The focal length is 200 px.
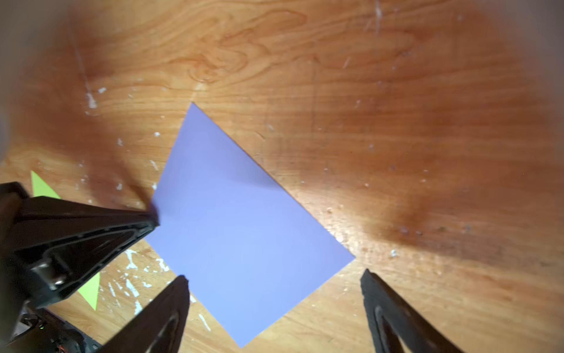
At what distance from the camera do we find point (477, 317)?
104 mm

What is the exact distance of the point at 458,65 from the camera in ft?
0.275

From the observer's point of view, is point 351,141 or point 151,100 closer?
point 351,141

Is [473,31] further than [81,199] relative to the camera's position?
No

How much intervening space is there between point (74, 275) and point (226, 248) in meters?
0.118

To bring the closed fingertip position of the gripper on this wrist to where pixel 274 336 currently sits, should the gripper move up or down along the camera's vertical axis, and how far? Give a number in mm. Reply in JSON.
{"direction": "down", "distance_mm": 77}

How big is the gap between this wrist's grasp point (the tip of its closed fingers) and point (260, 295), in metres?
0.077

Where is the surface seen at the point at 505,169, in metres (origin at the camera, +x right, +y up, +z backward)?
(0.100, 0.001, -0.086)

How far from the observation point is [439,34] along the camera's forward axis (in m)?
0.084

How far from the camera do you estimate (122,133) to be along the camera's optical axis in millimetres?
176

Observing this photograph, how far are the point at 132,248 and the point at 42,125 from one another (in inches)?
6.72

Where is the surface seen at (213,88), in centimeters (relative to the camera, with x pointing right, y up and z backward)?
(-4.1, 5.2, -13.1)

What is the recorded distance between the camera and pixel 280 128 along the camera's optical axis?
0.120 meters

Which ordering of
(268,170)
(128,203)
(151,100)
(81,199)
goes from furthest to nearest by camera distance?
(81,199) > (128,203) > (151,100) > (268,170)

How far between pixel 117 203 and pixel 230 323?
0.160 m

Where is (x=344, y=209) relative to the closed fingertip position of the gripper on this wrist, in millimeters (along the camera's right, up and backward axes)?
(40, 30, -22)

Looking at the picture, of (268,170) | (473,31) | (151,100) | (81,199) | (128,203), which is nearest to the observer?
(473,31)

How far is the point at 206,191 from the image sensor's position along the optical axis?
155 mm

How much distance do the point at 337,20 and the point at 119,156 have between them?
0.673ft

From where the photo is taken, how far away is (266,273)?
15.1 centimetres

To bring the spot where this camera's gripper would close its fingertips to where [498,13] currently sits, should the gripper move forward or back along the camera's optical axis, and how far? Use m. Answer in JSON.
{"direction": "back", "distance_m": 0.019}

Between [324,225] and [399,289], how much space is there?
54 millimetres

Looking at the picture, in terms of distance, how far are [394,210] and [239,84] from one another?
113mm

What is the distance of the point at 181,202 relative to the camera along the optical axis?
0.168m

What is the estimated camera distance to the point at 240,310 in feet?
0.566

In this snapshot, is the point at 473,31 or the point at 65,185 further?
the point at 65,185

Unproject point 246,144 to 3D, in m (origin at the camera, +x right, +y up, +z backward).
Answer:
(-0.020, 0.017, -0.132)
